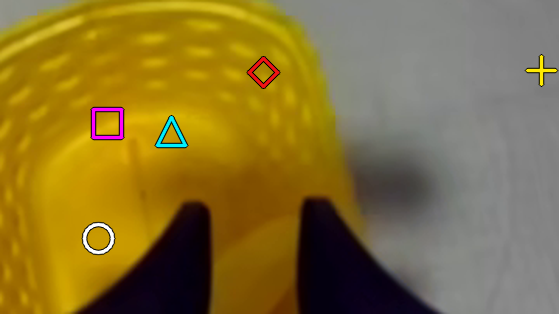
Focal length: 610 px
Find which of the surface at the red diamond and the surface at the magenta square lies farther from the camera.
The surface at the magenta square
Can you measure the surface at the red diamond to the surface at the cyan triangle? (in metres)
0.078 meters
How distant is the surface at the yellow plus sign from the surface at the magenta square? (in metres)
0.278 meters
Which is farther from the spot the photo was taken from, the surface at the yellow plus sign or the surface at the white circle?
The surface at the yellow plus sign
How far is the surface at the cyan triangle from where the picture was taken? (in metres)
0.340 meters
